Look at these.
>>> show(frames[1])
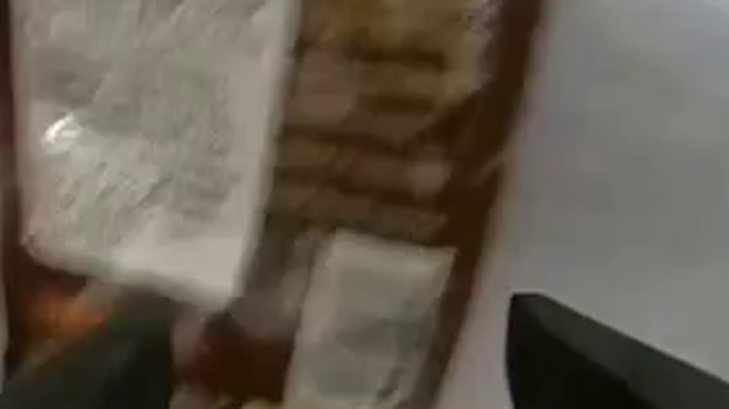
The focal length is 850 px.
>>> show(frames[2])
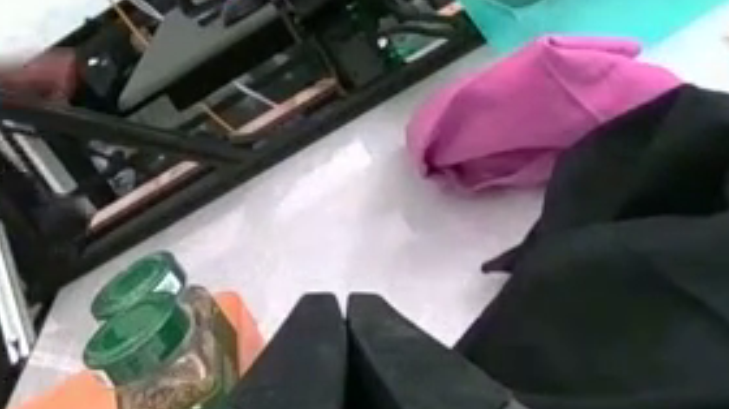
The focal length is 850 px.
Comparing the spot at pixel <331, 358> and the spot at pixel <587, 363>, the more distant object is the spot at pixel <587, 363>.
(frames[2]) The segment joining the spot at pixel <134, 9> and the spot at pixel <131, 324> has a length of 297.2 cm.
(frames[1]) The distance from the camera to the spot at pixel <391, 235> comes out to 13.5 cm.
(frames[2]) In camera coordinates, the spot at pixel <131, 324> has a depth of 33.8 cm.
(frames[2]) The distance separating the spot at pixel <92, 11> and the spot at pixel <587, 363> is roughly 310.6 cm.
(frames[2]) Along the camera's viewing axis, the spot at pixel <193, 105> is 112.0 cm out.
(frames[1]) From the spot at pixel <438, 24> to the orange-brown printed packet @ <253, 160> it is 3.4 cm.
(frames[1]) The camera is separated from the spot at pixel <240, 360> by 14.2 cm.
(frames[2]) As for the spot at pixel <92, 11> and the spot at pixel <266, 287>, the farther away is the spot at pixel <92, 11>.
